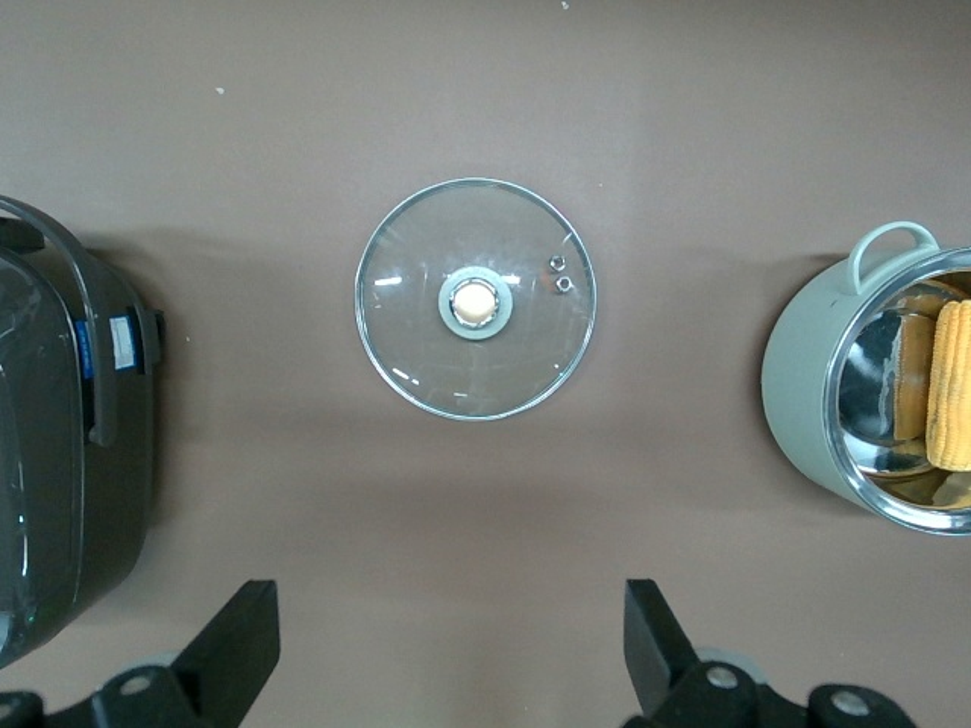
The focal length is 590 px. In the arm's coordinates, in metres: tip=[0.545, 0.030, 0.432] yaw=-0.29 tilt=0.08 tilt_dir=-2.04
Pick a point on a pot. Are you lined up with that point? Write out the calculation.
Pot: pixel (824, 325)
Going straight down, the gripper lands at: (486, 360)
Gap right in the image ≈ 0.287 m
Gap up in the image ≈ 0.040 m
Image right, in the arm's axes = (cos(yaw), sin(yaw)) = (cos(-0.29), sin(-0.29)) = (0.958, -0.286)
Image up, in the arm's axes = (-sin(yaw), cos(yaw)) = (0.286, 0.958)
Move = gap right × image right + gap up × image up = 0.287 × (0.958, -0.286) + 0.040 × (0.286, 0.958) = (0.286, -0.044) m
Goal = tip + move = (0.545, 0.030) + (0.286, -0.044) = (0.831, -0.014) m
Length of the move = √(0.286² + (-0.044)²) = 0.289 m
Lined up (within 0.02 m)? 0.289 ≥ 0.02, so no
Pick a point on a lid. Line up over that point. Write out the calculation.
Lid: pixel (477, 302)
Going straight down, the gripper lands at: (486, 360)
Gap right in the image ≈ -0.006 m
Gap up in the image ≈ 0.060 m
Image right, in the arm's axes = (cos(yaw), sin(yaw)) = (cos(-0.29), sin(-0.29)) = (0.958, -0.286)
Image up, in the arm's axes = (-sin(yaw), cos(yaw)) = (0.286, 0.958)
Move = gap right × image right + gap up × image up = -0.006 × (0.958, -0.286) + 0.060 × (0.286, 0.958) = (0.011, 0.059) m
Goal = tip + move = (0.545, 0.030) + (0.011, 0.059) = (0.556, 0.089) m
Length of the move = √(0.011² + 0.059²) = 0.060 m
Lined up before moving (within 0.02 m)? 0.060 ≥ 0.02, so no
